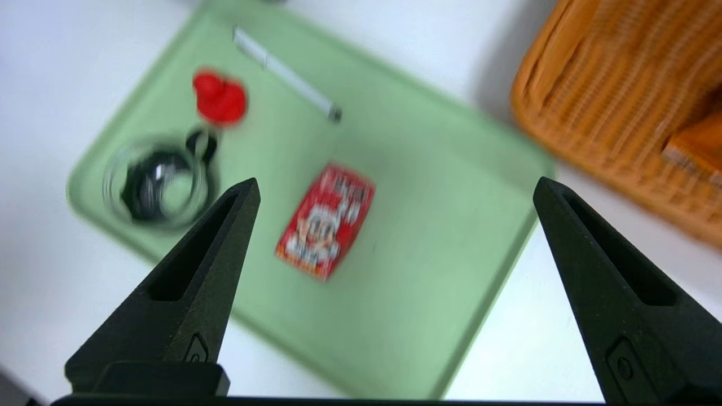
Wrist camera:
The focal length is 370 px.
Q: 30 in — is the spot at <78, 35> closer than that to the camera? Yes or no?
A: Yes
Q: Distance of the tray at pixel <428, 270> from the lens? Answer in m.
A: ~0.316 m
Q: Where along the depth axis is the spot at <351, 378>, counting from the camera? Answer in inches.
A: ~11.9 in
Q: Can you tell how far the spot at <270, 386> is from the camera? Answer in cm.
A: ~30.2 cm
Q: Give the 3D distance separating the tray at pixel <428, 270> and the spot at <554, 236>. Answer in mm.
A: ~215 mm
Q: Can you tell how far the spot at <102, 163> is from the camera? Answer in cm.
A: ~34.4 cm
